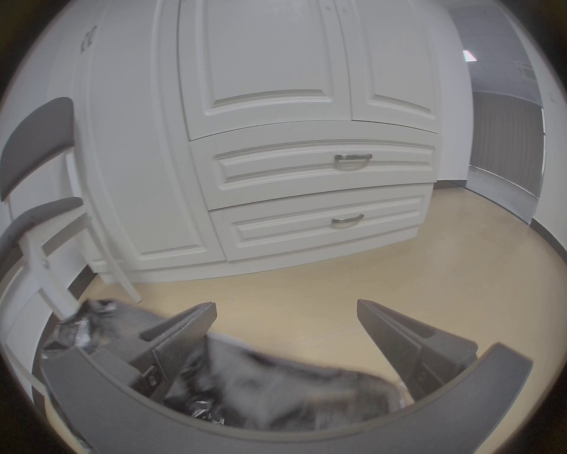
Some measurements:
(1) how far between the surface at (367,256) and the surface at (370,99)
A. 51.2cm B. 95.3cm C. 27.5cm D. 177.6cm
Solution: A
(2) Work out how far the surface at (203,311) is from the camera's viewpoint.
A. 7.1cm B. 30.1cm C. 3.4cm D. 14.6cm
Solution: A
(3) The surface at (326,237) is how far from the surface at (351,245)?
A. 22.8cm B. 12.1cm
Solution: B
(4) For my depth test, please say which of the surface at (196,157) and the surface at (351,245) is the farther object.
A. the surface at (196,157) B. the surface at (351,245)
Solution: B
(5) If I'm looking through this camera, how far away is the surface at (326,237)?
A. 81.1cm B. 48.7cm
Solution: B
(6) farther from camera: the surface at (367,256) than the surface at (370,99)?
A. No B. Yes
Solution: B
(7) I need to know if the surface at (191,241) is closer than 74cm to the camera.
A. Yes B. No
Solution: A
